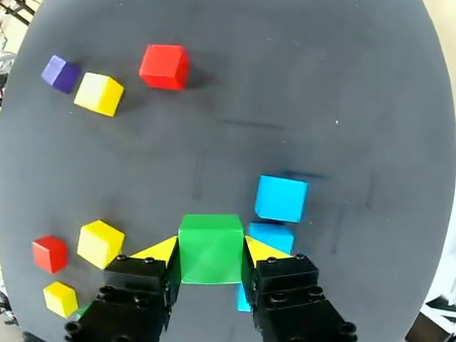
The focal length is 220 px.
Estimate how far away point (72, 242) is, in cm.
18.4
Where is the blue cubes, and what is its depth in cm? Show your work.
Pixel: (281, 199)
Opposite edges: (278, 221), (284, 177)
Apparent span = sqrt((284 - 278)**2 + (221 - 177)**2) = 44 px
Physical span ~ 3.1 cm
Depth = focal length * physical span / apparent span = 220 * 3.1 / 44 = 15.5 cm
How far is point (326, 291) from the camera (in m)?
0.169
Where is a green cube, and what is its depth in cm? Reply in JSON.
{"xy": [211, 247], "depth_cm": 9.3}
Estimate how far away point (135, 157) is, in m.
0.183
